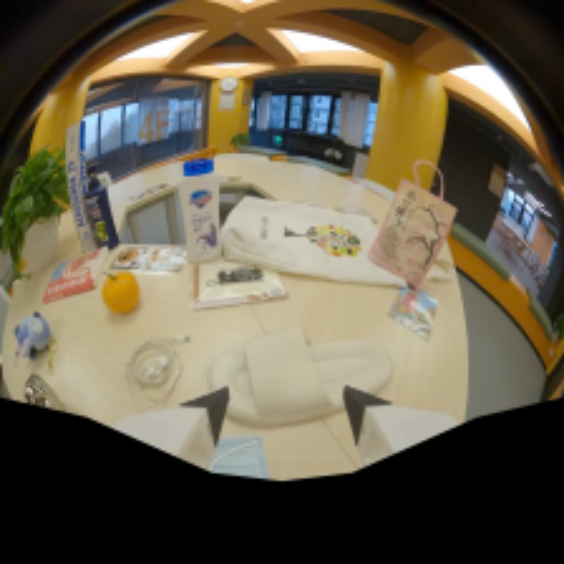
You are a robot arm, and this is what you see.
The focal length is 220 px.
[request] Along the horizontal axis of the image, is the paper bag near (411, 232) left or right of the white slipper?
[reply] right
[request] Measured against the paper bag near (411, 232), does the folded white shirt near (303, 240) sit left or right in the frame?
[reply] left
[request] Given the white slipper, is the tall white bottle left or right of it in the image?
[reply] left
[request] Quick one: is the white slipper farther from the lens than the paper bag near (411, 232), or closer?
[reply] closer
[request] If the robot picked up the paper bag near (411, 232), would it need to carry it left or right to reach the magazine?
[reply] left
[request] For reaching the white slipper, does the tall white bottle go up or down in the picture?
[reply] down
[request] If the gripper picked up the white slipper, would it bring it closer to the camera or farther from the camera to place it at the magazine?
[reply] farther
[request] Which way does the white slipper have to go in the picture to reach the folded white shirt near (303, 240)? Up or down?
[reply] up
